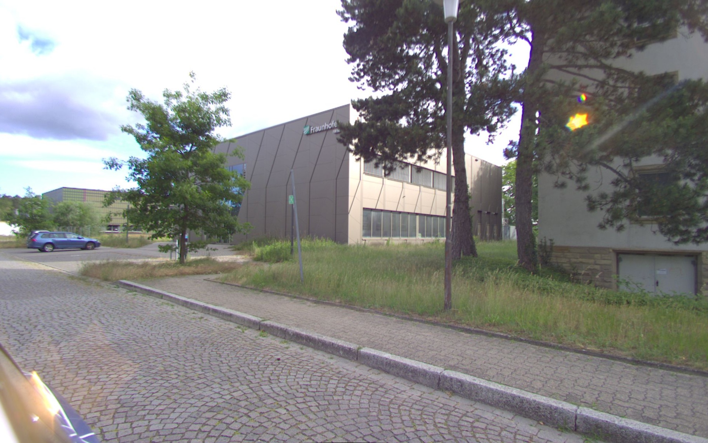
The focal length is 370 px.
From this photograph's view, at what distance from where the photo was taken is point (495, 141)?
1911 cm

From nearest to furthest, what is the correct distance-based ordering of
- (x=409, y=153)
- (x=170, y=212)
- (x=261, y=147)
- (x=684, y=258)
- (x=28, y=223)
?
(x=409, y=153) → (x=170, y=212) → (x=684, y=258) → (x=261, y=147) → (x=28, y=223)

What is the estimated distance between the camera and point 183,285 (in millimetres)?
9814

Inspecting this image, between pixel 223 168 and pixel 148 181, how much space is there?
11.8 ft

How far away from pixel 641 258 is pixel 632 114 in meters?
9.92

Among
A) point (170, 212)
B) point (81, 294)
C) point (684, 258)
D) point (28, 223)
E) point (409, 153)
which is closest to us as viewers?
point (81, 294)

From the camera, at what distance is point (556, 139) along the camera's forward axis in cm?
797

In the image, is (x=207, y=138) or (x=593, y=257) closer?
(x=207, y=138)

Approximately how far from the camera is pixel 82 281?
11611mm

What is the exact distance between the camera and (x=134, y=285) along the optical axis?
997 centimetres

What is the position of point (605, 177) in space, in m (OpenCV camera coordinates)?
(10.70, -1.72, 15.31)

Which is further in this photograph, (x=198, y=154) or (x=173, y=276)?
(x=198, y=154)

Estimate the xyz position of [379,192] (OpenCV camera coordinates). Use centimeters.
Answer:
(236, -201, 2759)

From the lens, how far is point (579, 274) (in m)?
15.9

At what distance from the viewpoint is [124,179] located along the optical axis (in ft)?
44.4

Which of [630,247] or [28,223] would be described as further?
[28,223]

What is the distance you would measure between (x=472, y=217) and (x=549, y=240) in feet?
12.3

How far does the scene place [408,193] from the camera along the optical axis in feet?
101

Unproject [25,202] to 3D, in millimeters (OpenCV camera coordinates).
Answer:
(-31406, -1715, 35733)

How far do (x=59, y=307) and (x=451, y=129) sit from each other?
820 cm

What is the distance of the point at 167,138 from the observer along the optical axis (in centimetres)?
1335

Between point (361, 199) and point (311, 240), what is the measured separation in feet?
15.0

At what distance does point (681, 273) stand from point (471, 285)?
11.0 m
